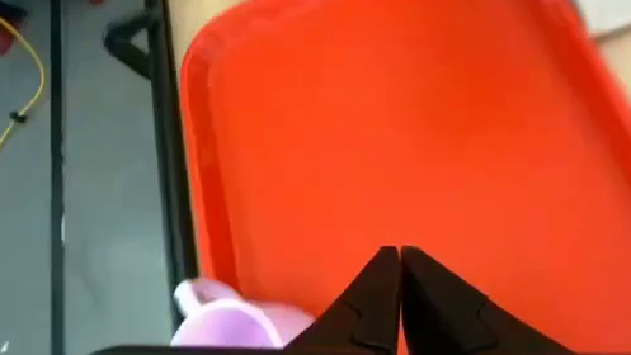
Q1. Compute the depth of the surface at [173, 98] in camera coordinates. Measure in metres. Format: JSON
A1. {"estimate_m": 0.456}

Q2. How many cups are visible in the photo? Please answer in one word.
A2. One

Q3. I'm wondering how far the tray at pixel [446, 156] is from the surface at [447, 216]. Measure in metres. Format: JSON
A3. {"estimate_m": 0.050}

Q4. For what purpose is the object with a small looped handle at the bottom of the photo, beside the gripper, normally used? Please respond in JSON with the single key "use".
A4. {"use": "holding beverages for drinking"}

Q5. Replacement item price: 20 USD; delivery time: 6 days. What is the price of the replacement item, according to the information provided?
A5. The price of the replacement item is 20 USD.

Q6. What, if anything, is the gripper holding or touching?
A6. The gripper does not appear to be holding anything, although its dark fingers are close to a pale purple cup.

